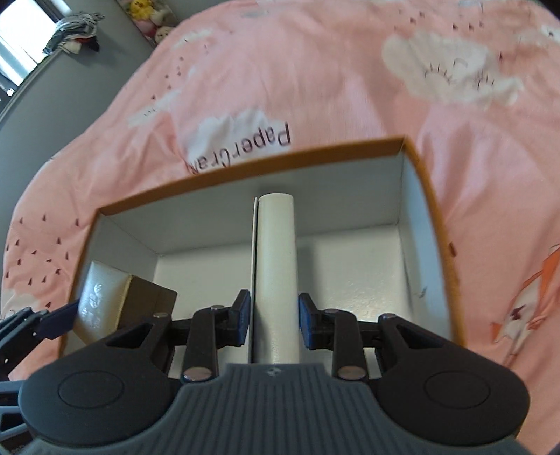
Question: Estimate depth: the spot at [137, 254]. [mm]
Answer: It's about 283 millimeters away.

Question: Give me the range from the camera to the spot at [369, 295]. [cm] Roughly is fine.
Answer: I'd say 22 centimeters.

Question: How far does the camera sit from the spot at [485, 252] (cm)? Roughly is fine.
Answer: That's 16 centimeters.

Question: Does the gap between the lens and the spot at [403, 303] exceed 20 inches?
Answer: No.

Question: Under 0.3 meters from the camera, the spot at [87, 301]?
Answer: Yes.

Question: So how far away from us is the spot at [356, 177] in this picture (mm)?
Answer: 187 millimeters or so.

